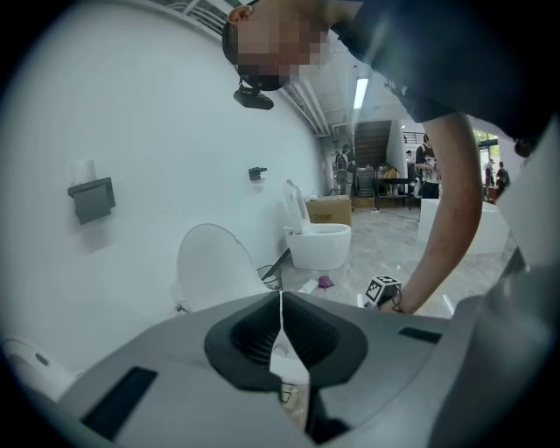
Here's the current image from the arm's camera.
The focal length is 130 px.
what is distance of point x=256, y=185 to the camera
48.6 inches
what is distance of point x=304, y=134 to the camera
98.6 inches
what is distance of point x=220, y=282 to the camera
20.4 inches
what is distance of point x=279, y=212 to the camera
62.6 inches
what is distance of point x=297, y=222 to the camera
50.8 inches
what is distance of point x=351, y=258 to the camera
49.4 inches
